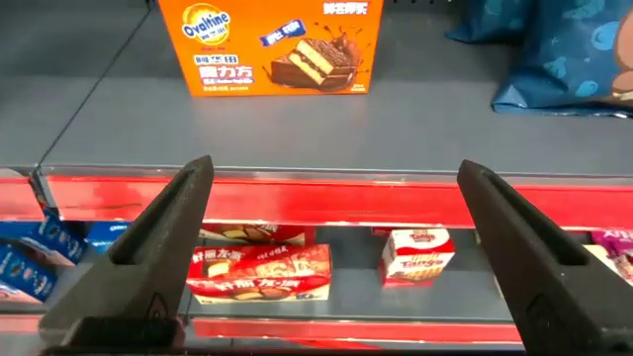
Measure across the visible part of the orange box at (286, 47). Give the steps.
Real size ≈ 17.4 cm
Edges: (175, 47), (375, 47)
Size in the image = 375 - 175 = 200 px
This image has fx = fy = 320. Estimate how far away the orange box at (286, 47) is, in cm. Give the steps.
Distance = focal length · real size / size in the image = 320 · 17.4 / 200 = 27.8 cm
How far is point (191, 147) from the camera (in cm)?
27.6
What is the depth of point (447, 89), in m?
0.340
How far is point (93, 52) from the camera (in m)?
0.371
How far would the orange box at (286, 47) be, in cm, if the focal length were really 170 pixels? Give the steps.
Distance = focal length · real size / size in the image = 170 · 17.4 / 200 = 14.8 cm
